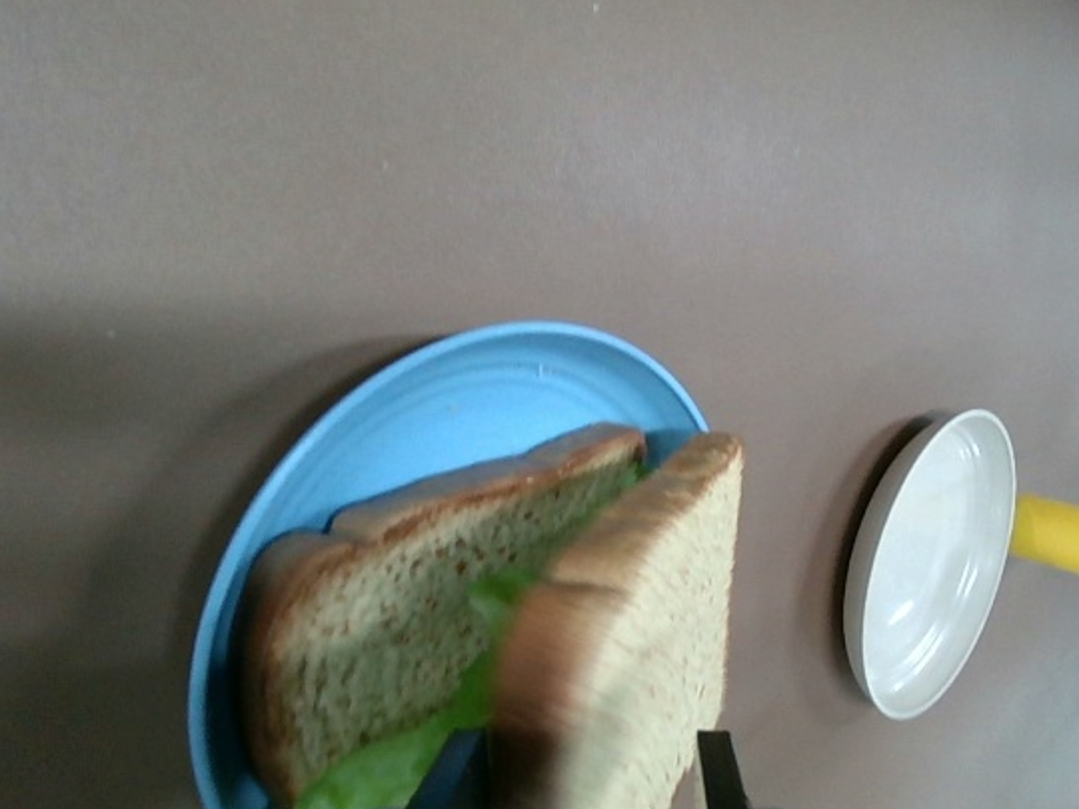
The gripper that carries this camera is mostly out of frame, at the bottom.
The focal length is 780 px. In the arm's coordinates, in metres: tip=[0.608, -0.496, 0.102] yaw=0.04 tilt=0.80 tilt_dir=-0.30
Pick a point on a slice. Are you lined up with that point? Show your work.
Slice: at (364, 630)
Spot straight below the gripper: (584, 766)
Error right in the image ≈ -0.008 m
Error up in the image ≈ 0.001 m
Image right, in the arm's axes = (cos(yaw), sin(yaw)) = (cos(0.04), sin(0.04)) = (0.999, 0.040)
Image up, in the arm's axes = (-sin(yaw), cos(yaw)) = (-0.040, 0.999)
Move = error right × image right + error up × image up = -0.008 × (0.999, 0.040) + 0.001 × (-0.040, 0.999) = (-0.008, 0.001) m
New position = tip + move = (0.608, -0.496) + (-0.008, 0.001) = (0.600, -0.495) m
Length of the move = √((-0.008)² + 0.001²) = 0.008 m
Lined up (within 0.02 m)? 0.008 < 0.02, so yes
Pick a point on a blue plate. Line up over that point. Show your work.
Blue plate: at (484, 394)
Spot straight below the gripper: (584, 766)
Error right in the image ≈ 0.047 m (as if seen from straight overhead; perspective puts the point's pixel left of the landing spot)
Error up in the image ≈ 0.058 m
Image right, in the arm's axes = (cos(yaw), sin(yaw)) = (cos(0.04), sin(0.04)) = (0.999, 0.040)
Image up, in the arm's axes = (-sin(yaw), cos(yaw)) = (-0.040, 0.999)
Move = error right × image right + error up × image up = 0.047 × (0.999, 0.040) + 0.058 × (-0.040, 0.999) = (0.045, 0.060) m
New position = tip + move = (0.608, -0.496) + (0.045, 0.060) = (0.653, -0.436) m
Length of the move = √(0.045² + 0.060²) = 0.075 m
Lined up already (within 0.02 m)? 0.075 ≥ 0.02, so no
